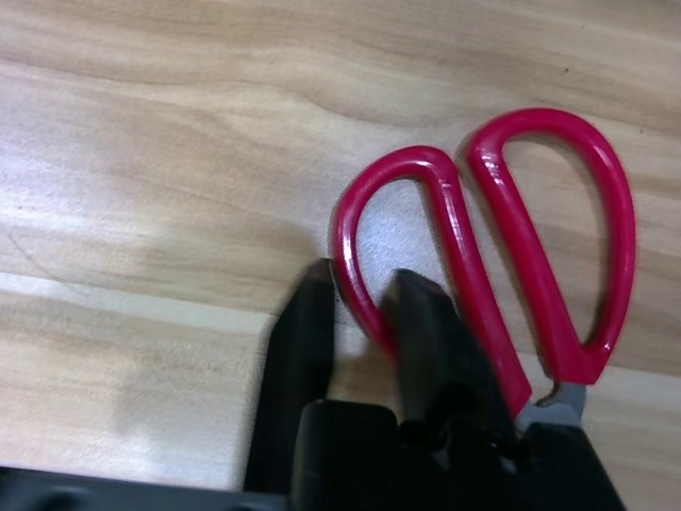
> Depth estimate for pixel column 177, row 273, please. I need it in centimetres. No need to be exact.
Close to 12 cm.
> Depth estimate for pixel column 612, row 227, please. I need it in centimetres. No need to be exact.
Close to 12 cm.
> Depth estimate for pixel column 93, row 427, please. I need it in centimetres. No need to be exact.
Close to 12 cm.
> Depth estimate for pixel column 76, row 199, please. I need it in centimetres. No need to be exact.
Close to 12 cm.
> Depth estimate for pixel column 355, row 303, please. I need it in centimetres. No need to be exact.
Close to 11 cm.
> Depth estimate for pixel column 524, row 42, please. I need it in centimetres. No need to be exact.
Close to 12 cm.
